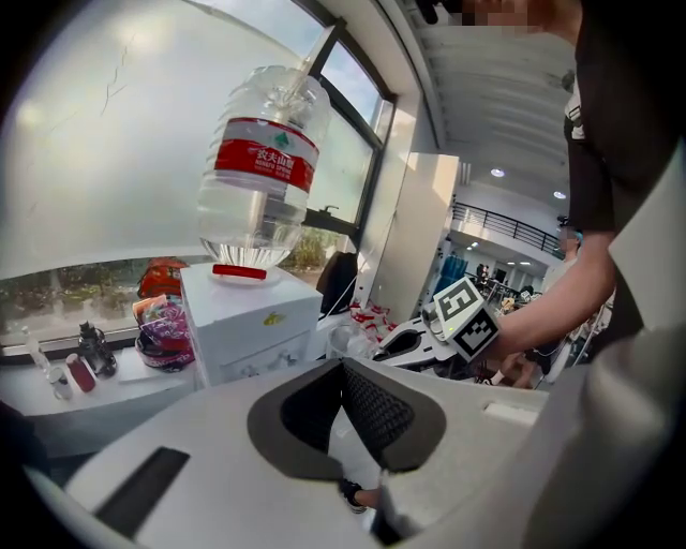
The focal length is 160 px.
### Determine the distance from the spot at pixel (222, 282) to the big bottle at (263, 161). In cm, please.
25.6 cm

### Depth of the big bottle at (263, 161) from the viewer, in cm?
22.5 cm

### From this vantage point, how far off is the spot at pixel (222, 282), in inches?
11.9 in

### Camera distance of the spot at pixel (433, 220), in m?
1.142 m

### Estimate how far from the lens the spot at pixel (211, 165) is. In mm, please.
211 mm

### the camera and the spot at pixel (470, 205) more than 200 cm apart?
Yep

